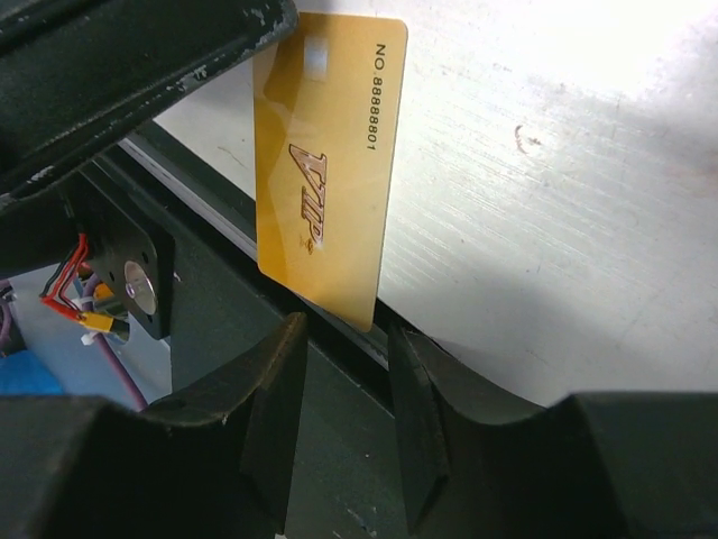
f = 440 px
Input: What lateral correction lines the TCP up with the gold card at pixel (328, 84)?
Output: 5 mm to the left.
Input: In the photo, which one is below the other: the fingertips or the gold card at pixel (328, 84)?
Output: The fingertips.
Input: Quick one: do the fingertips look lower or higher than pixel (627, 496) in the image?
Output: Higher.
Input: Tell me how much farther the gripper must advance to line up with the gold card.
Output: Approximately 31 mm.
